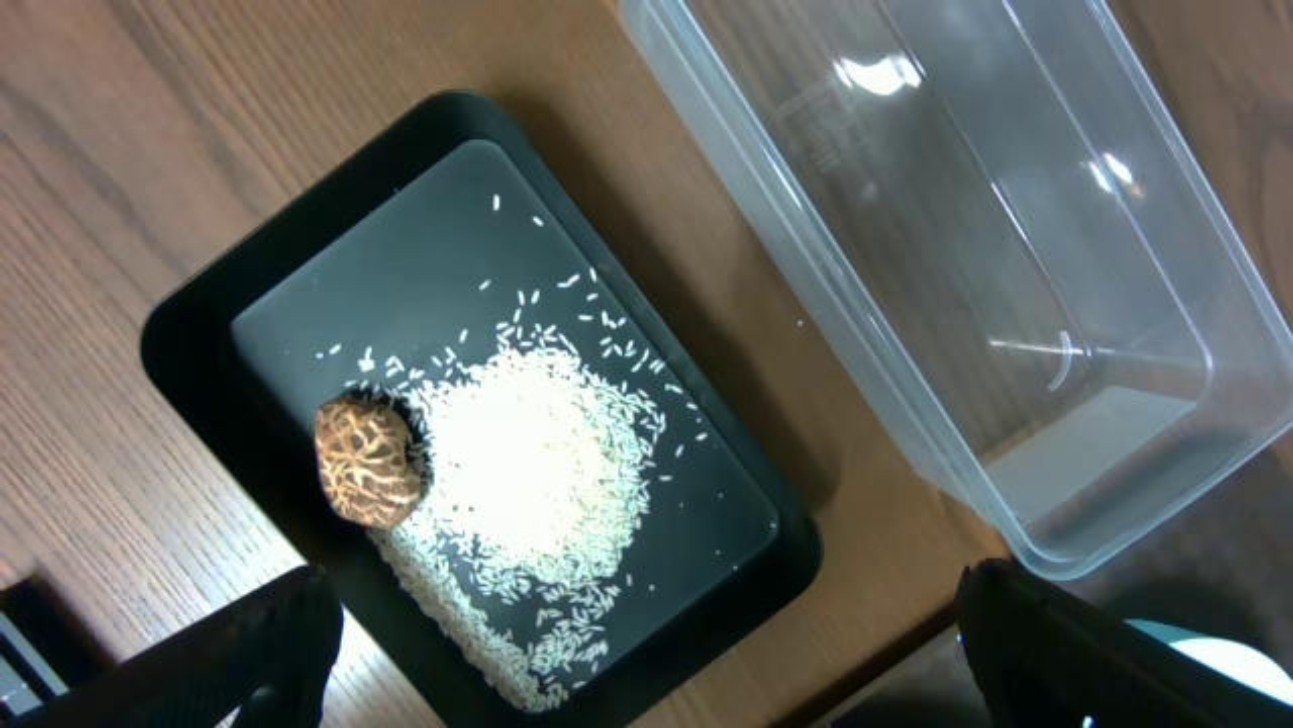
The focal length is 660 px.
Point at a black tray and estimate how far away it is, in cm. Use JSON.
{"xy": [356, 274], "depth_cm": 31.3}
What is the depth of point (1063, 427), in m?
0.327
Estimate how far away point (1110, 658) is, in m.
0.067
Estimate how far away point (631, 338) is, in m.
0.323
